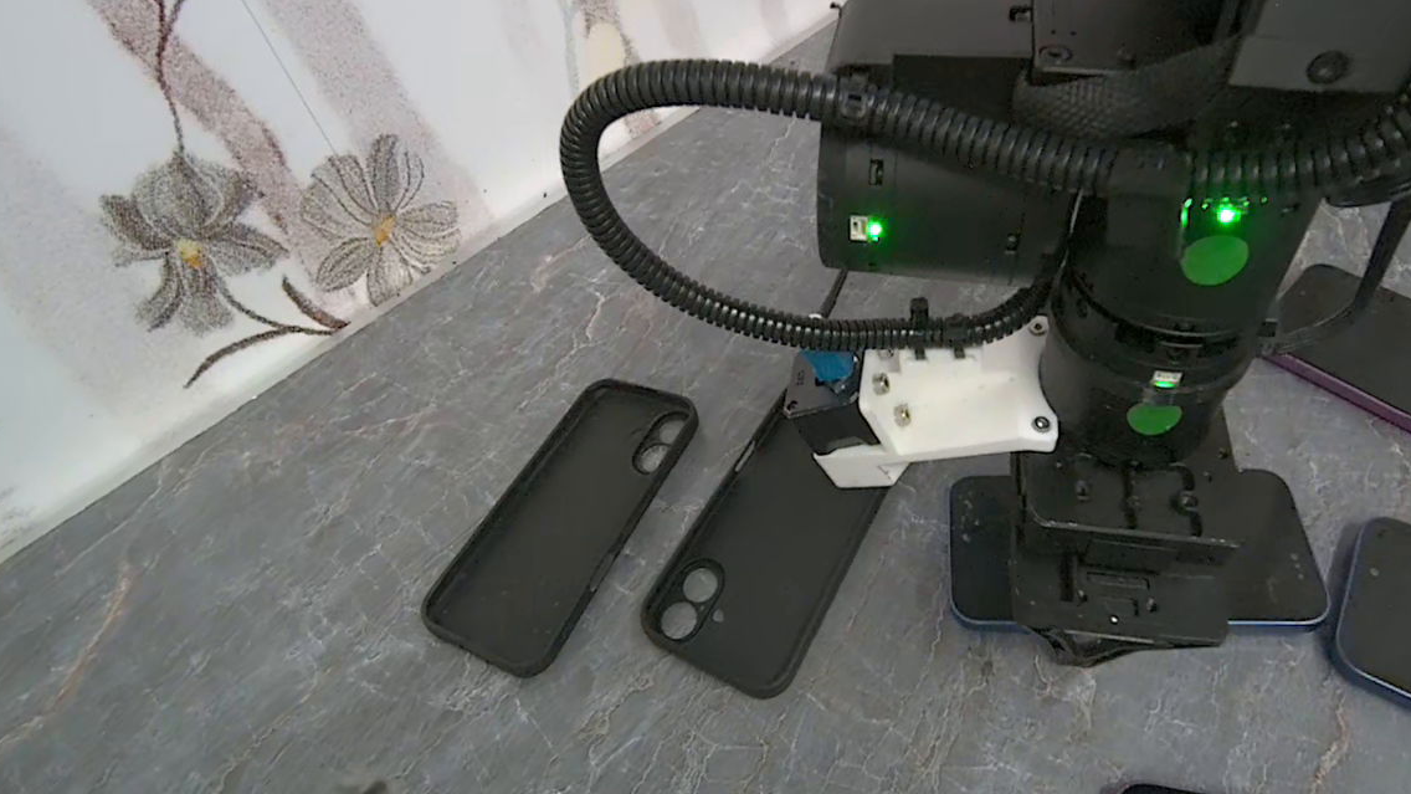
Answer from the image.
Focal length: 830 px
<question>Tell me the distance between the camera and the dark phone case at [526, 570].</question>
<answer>About 15.7 inches.</answer>
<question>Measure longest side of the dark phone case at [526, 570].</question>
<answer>About 6.0 inches.</answer>
